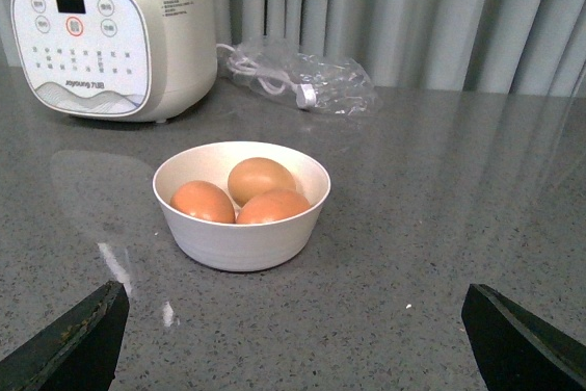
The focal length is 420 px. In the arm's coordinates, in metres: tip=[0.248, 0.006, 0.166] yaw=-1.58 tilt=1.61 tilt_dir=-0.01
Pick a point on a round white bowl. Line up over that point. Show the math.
Round white bowl: at (240, 238)
Where the gripper would land: below the picture
Error right in the picture ≈ -0.017 m
Error up in the picture ≈ 0.124 m
Picture right, in the arm's axes = (cos(yaw), sin(yaw)) = (cos(-1.58), sin(-1.58)) = (-0.009, -1.000)
Picture up, in the arm's axes = (-sin(yaw), cos(yaw)) = (1.000, -0.009)
Move = error right × picture right + error up × picture up = -0.017 × (-0.009, -1.000) + 0.124 × (1.000, -0.009) = (0.124, 0.016) m
Target = tip + move = (0.248, 0.006) + (0.124, 0.016) = (0.372, 0.022) m
Distance to move = √(0.124² + 0.016²) = 0.125 m
Lined up already (within 0.02 m)? 0.125 ≥ 0.02, so no
